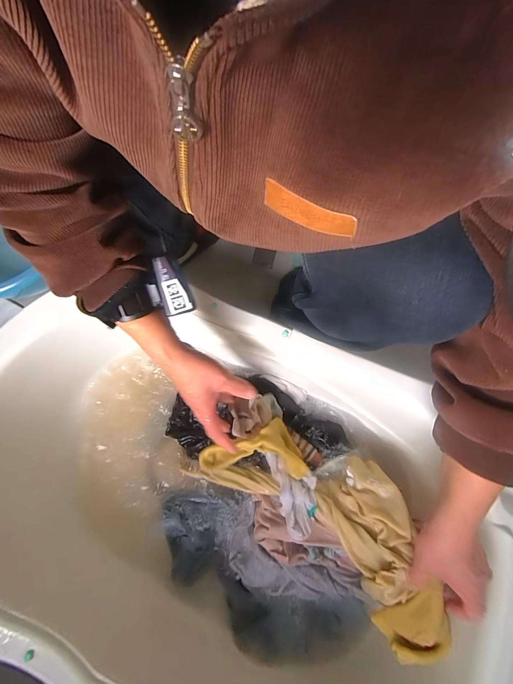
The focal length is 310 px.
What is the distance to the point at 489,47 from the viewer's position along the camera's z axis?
0.100 meters

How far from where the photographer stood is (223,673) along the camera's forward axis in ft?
1.772

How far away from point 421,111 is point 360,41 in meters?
0.039

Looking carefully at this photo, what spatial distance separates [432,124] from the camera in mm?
117

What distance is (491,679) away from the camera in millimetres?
353

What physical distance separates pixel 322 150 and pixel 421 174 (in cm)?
5.0

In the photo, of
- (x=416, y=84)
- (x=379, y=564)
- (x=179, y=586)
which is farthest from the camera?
(x=179, y=586)

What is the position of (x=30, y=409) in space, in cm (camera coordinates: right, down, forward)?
(-39.7, 11.8, 54.1)

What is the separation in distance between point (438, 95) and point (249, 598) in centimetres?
64.2

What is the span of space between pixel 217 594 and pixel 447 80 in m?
0.651

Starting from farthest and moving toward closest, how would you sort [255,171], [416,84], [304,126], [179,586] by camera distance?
[179,586] → [255,171] → [304,126] → [416,84]

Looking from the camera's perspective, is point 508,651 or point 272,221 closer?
point 272,221

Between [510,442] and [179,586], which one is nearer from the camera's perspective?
[510,442]

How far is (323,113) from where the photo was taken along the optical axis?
14.4cm

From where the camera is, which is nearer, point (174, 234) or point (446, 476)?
point (446, 476)

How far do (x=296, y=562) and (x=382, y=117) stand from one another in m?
0.569

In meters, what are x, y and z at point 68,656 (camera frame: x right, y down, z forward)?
(-0.230, 0.386, 0.378)

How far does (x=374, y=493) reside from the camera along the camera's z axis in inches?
18.23

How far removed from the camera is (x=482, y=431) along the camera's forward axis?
27.6 cm

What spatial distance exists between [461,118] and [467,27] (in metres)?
0.026

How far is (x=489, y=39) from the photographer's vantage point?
0.325 ft

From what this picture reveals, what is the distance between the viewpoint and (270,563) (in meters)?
0.486

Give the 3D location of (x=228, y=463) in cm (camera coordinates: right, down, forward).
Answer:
(-4.6, 19.9, 50.4)
